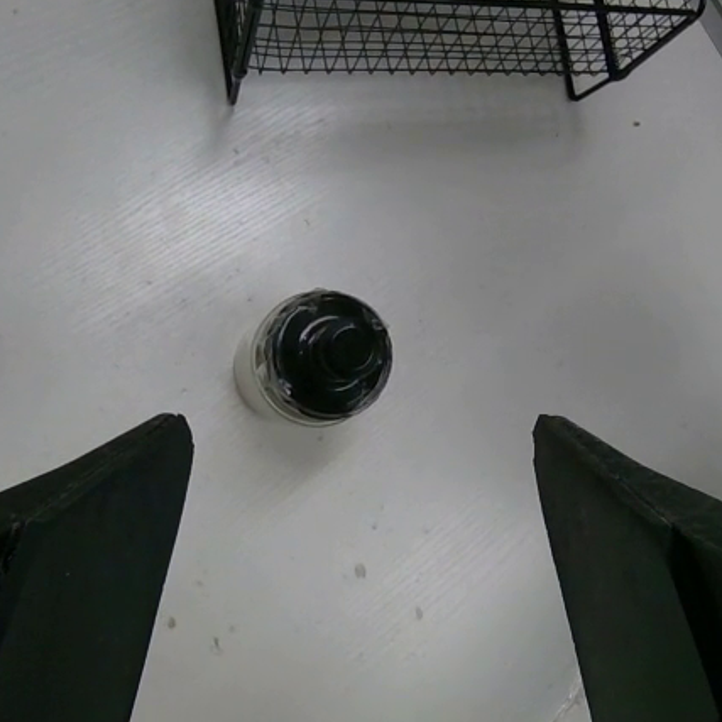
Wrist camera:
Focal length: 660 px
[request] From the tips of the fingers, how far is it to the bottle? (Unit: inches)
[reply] 5.2 inches
